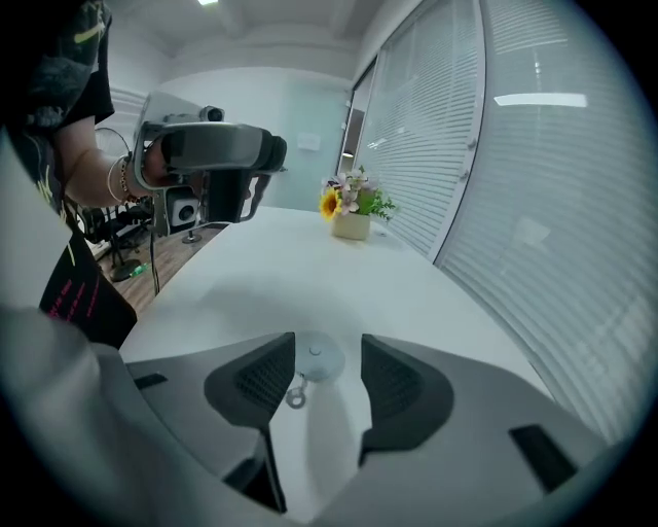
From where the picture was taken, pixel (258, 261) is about 26.7 cm away.
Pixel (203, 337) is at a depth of 12.5 cm.
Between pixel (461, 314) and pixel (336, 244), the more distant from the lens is pixel (336, 244).
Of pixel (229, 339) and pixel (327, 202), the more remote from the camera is pixel (327, 202).
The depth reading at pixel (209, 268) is 22.1 cm.
